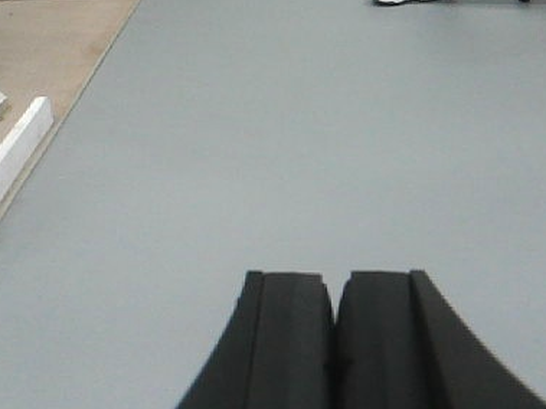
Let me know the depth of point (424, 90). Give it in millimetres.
Looks like 2063 mm.

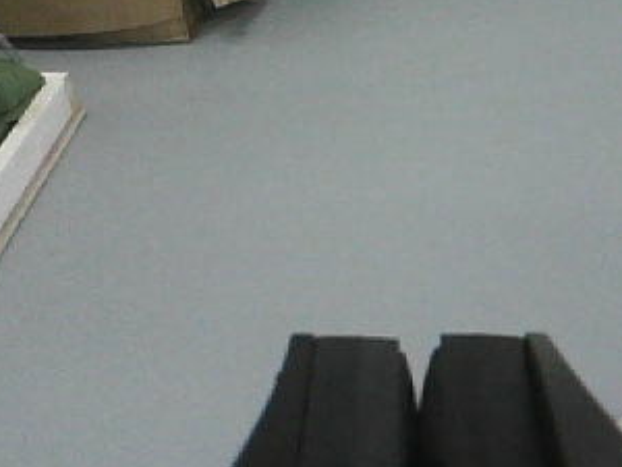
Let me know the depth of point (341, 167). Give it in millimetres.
Looks like 1812 mm.

